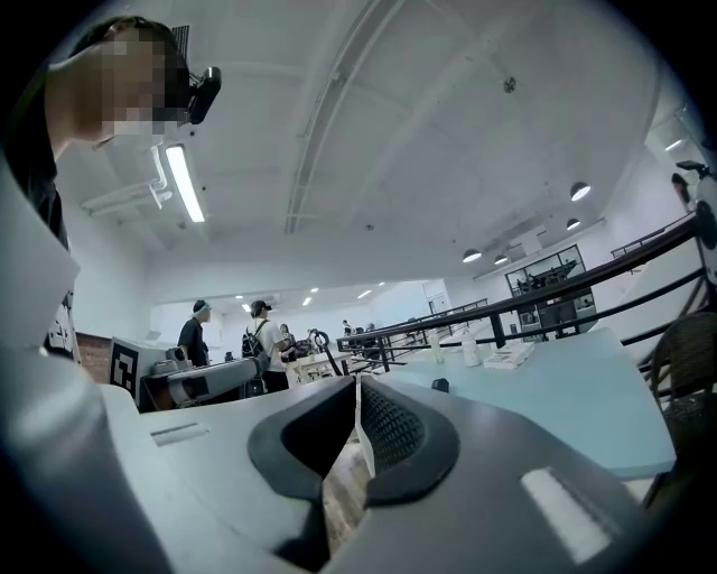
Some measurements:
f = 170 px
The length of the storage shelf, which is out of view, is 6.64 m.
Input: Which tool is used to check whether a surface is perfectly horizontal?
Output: A spirit level
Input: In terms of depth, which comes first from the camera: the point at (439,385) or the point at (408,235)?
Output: the point at (439,385)
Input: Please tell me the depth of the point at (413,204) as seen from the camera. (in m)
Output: about 3.64 meters
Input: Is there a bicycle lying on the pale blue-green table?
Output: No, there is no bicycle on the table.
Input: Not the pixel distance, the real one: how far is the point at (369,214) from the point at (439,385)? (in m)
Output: about 3.83 meters
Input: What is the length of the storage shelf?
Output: The storage shelf is 6.64 m long.
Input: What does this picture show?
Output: It is a wide-angle view past a dark-tipped gripper into a bright indoor workspace with several people, a pale blue-green table and dark railings.
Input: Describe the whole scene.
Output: A grey gripper with dark, textured fingertips fills the bottom of a round fisheye view. Beyond it is a large white room with ceiling lights, dark railings and a pale blue-green table holding a few small items. A person with a blurred face leans in at the upper left, and other people stand further back.
